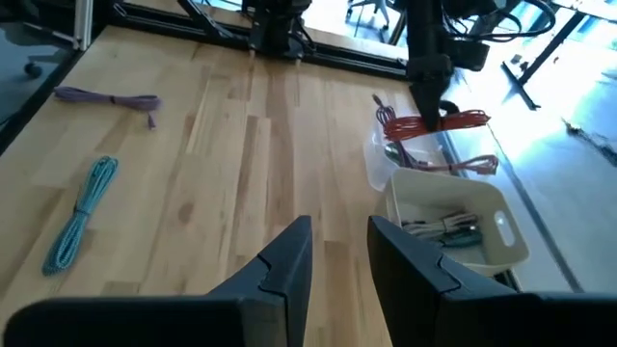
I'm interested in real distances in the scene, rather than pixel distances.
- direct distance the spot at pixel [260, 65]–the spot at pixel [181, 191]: 14.8 in
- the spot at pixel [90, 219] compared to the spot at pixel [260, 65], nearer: The spot at pixel [90, 219]
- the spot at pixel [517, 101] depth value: 112.2 in
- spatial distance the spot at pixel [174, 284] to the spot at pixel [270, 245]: 13.8 in
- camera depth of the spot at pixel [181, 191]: 17.9 in
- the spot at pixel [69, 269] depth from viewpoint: 14.0 in
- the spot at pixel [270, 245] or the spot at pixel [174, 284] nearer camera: The spot at pixel [270, 245]
